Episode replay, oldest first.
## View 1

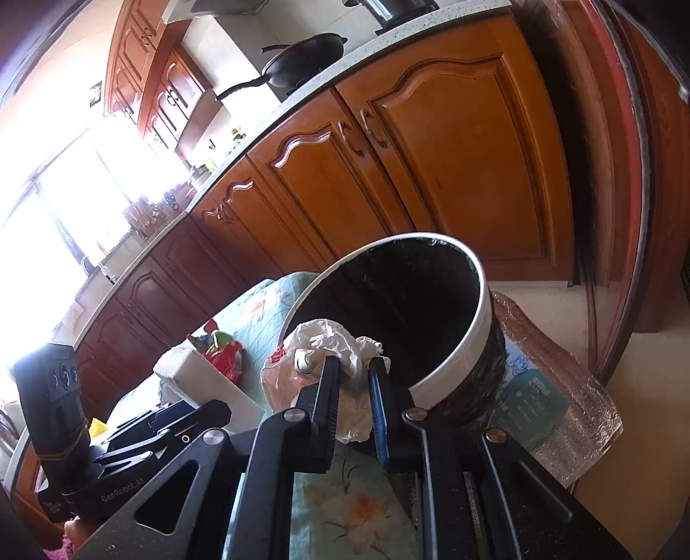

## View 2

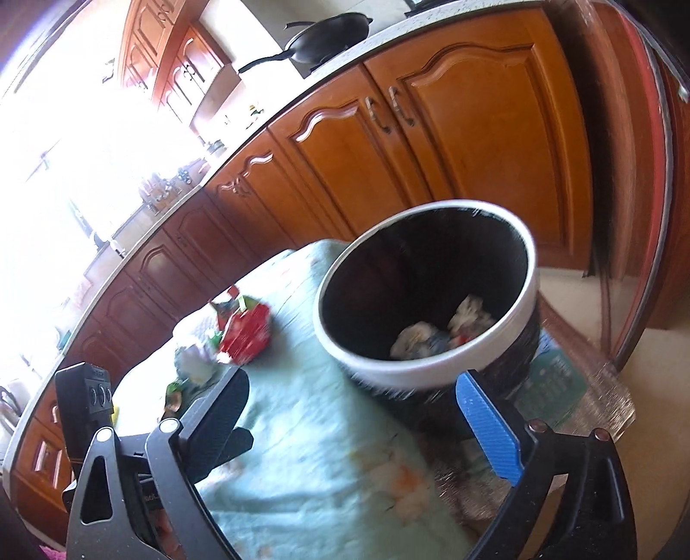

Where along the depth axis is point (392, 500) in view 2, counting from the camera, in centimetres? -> approx. 13.3 cm
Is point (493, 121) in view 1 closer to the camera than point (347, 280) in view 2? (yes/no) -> no
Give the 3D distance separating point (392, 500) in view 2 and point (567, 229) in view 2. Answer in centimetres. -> approx. 71.7 cm
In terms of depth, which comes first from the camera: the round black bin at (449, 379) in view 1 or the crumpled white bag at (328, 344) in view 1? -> the crumpled white bag
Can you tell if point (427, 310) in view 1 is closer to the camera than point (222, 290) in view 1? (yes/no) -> yes
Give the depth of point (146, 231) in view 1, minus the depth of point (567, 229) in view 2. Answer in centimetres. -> 95.1 cm
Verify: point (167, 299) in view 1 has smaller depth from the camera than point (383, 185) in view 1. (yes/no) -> no
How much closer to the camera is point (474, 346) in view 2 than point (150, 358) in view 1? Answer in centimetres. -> 109.8 cm
